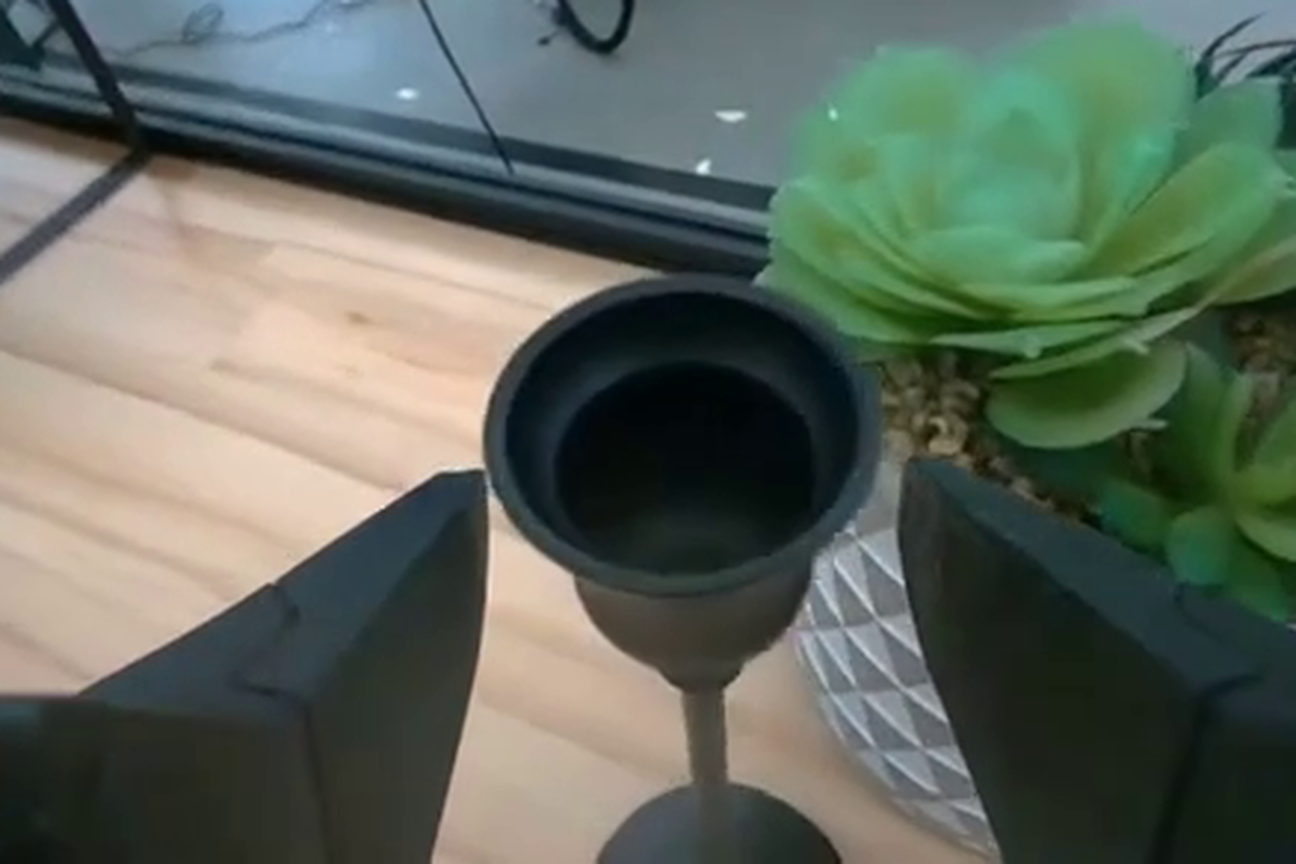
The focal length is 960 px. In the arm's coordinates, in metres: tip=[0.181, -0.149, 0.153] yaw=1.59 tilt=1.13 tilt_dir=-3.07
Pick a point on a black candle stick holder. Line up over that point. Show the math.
Black candle stick holder: at (684, 403)
Where the gripper would land: (705, 498)
Gap right in the image ≈ -0.001 m
Gap up in the image ≈ 0.000 m
Image right, in the arm's axes = (cos(yaw), sin(yaw)) = (cos(1.59), sin(1.59)) = (-0.019, 1.000)
Image up, in the arm's axes = (-sin(yaw), cos(yaw)) = (-1.000, -0.019)
Move = gap right · image right + gap up · image up = -0.001 · (-0.019, 1.000) + 0.000 · (-1.000, -0.019) = (0.000, -0.001) m
Goal = tip + move = (0.181, -0.149) + (0.000, -0.001) = (0.181, -0.150) m
Distance to move = √(0.000² + (-0.001)²) = 0.001 m
Lined up to begin with (within 0.02 m)? 0.001 < 0.02, so yes
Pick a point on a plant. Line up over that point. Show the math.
Plant: at (1031, 202)
Where the gripper would land: (705, 498)
Gap right in the image ≈ 0.061 m
Gap up in the image ≈ 0.072 m
Image right, in the arm's axes = (cos(yaw), sin(yaw)) = (cos(1.59), sin(1.59)) = (-0.019, 1.000)
Image up, in the arm's axes = (-sin(yaw), cos(yaw)) = (-1.000, -0.019)
Move = gap right · image right + gap up · image up = 0.061 · (-0.019, 1.000) + 0.072 · (-1.000, -0.019) = (-0.073, 0.060) m
Goal = tip + move = (0.181, -0.149) + (-0.073, 0.060) = (0.108, -0.089) m
Distance to move = √((-0.073)² + 0.060²) = 0.094 m
Lined up to begin with (within 0.02 m)? 0.094 ≥ 0.02, so no
